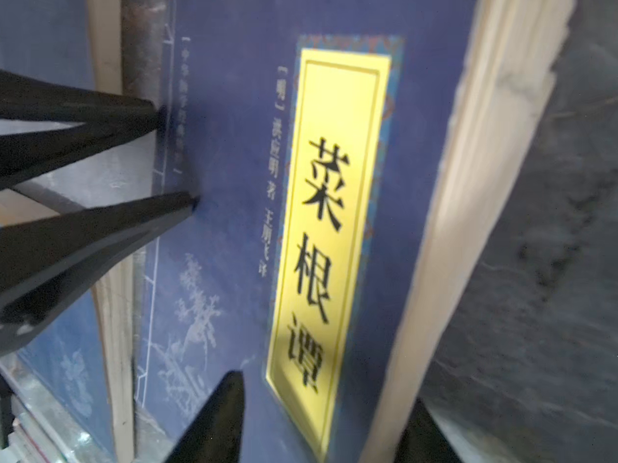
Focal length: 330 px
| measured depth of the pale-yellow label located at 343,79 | 3.0 inches |
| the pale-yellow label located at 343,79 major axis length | 3.9 inches |
